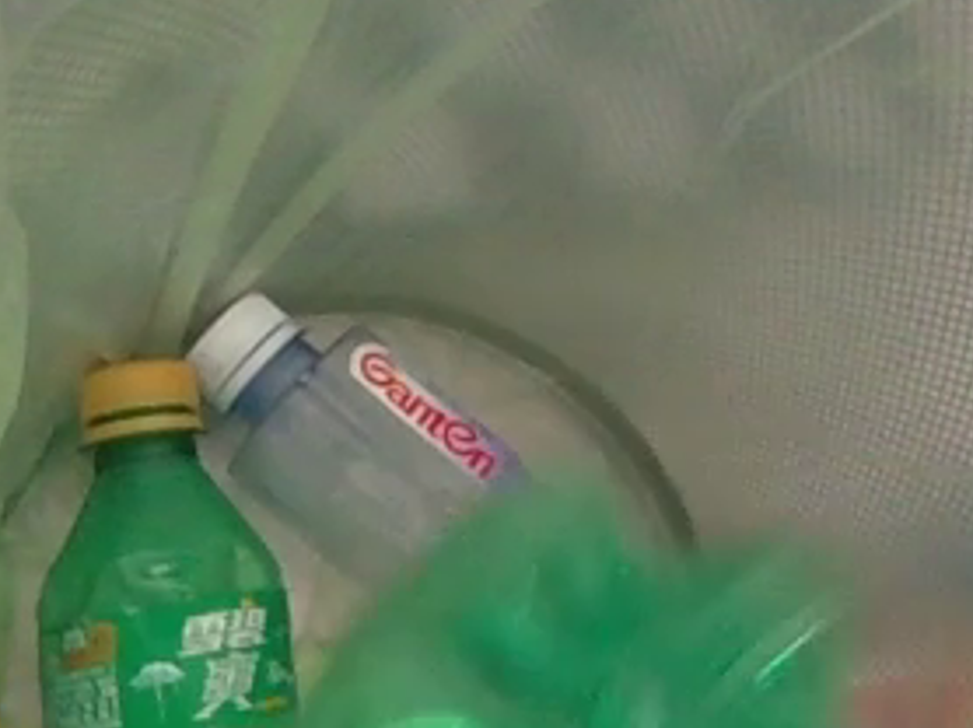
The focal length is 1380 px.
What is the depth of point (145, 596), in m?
0.331
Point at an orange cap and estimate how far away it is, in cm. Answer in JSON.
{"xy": [127, 400], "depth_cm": 36.2}
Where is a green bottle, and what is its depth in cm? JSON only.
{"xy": [166, 673], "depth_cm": 32.4}
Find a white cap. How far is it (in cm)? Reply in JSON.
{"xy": [253, 330], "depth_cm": 38.0}
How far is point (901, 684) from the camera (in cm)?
33.4
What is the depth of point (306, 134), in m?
0.309
